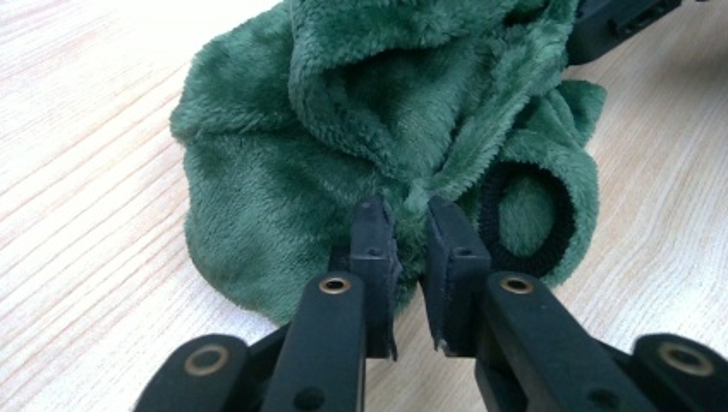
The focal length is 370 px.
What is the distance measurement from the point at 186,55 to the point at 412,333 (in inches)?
6.49

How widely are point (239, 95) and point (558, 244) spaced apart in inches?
4.09

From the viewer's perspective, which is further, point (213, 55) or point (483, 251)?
point (213, 55)

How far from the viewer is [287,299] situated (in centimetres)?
9.2

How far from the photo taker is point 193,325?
0.131 m

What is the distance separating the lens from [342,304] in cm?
6.6

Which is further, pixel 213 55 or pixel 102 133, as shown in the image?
pixel 102 133

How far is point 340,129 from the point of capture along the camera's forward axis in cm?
10.0

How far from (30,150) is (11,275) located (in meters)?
0.055

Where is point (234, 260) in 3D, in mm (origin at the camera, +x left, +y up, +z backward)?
(32, -13, -93)

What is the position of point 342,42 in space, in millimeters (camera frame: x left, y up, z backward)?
(5, 40, -90)

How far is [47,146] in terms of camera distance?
15.8 cm

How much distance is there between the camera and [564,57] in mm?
128

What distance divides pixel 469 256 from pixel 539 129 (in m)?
0.051

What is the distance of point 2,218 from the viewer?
0.144 metres

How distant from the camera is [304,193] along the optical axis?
9.8 cm

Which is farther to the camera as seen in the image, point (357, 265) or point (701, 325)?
point (701, 325)
